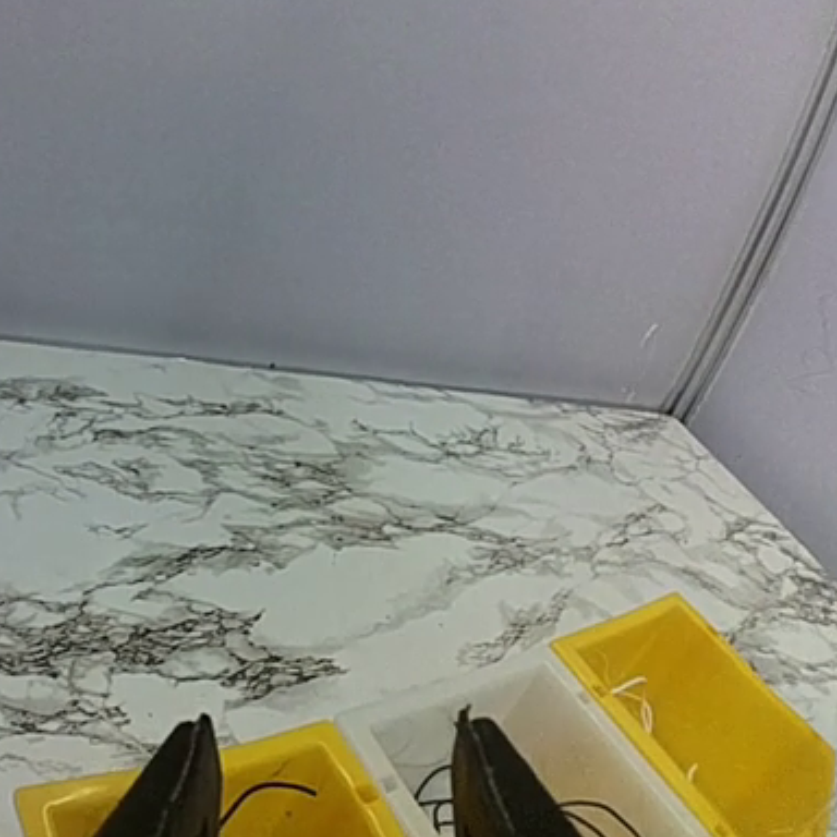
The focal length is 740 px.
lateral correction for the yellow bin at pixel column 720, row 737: Right
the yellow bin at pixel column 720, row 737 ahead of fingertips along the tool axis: 16.2 centimetres
